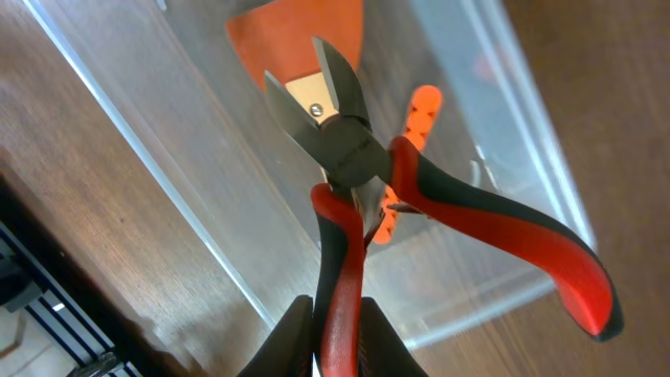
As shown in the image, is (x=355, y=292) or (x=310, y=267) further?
(x=310, y=267)

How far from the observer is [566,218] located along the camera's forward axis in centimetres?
27.5

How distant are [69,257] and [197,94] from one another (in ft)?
0.703

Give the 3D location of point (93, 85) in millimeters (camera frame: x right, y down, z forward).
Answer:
(-196, -84, 276)

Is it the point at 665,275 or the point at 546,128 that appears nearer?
the point at 546,128

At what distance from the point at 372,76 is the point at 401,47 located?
2.9cm

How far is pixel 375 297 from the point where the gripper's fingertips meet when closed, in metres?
0.231

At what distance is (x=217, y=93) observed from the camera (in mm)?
269

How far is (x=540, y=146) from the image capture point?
0.853 feet

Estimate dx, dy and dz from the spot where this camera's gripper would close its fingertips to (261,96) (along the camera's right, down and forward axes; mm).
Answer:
(-55, -106, 172)

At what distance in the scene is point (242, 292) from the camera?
324 millimetres

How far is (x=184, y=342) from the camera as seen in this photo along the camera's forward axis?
0.350m

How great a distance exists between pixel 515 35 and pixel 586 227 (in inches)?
6.53

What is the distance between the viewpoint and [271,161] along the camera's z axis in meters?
0.282

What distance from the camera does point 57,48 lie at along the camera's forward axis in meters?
0.269

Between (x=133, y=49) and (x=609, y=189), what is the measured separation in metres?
0.391

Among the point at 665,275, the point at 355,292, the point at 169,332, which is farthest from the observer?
the point at 169,332

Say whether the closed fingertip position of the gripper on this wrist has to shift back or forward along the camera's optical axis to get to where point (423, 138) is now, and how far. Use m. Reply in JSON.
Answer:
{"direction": "forward", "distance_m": 0.149}

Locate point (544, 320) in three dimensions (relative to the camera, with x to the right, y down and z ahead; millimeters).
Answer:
(193, 121, 305)

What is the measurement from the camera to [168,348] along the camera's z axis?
354mm

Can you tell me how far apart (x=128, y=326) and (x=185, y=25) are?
0.300m

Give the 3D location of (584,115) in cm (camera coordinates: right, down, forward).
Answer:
(18.9, -5.3, 25.1)

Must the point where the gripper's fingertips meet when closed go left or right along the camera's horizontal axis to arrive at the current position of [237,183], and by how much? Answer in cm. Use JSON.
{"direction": "left", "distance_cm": 8.1}

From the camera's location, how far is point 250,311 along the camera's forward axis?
0.330 metres

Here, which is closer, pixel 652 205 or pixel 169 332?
pixel 652 205

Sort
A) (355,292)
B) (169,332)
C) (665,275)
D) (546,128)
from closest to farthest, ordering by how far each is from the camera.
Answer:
(355,292) → (546,128) → (665,275) → (169,332)

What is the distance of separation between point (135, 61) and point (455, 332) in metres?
0.363
